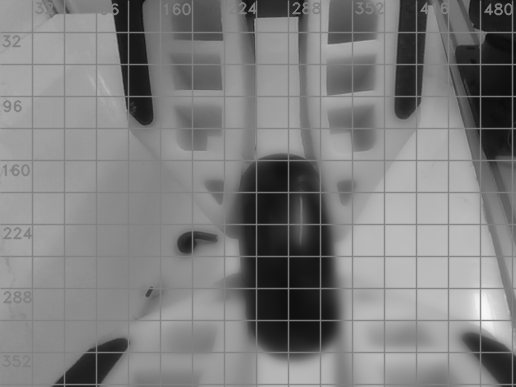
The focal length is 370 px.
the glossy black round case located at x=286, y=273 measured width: 0.019 meters
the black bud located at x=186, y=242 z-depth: 0.303 meters
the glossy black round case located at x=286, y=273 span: 0.043 meters
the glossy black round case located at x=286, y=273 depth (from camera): 0.069 meters
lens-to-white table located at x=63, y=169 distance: 0.392 meters
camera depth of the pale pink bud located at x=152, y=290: 0.271 meters
